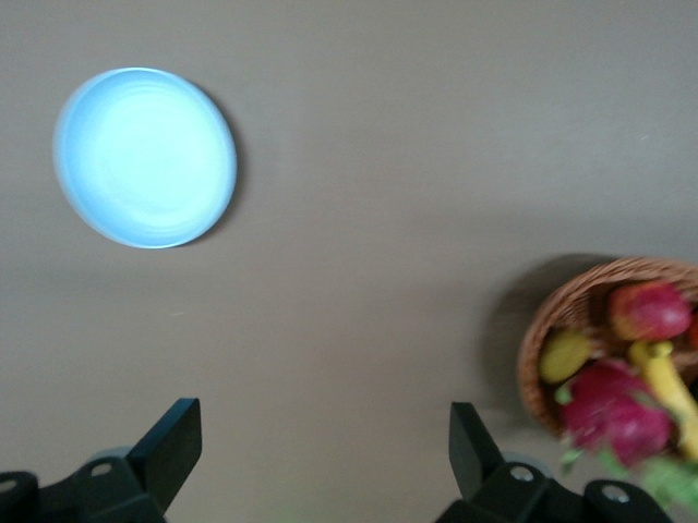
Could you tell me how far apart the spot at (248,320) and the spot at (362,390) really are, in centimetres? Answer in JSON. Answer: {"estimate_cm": 17.6}
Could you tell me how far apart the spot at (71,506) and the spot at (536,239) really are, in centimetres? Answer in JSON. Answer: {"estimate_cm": 51.1}
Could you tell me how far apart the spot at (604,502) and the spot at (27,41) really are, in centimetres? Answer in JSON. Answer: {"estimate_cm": 63.7}
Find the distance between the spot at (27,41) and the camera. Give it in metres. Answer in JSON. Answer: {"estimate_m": 0.468}
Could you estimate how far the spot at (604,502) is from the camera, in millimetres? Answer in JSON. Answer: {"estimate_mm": 93}
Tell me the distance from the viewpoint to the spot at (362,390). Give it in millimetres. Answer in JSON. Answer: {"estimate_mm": 559}
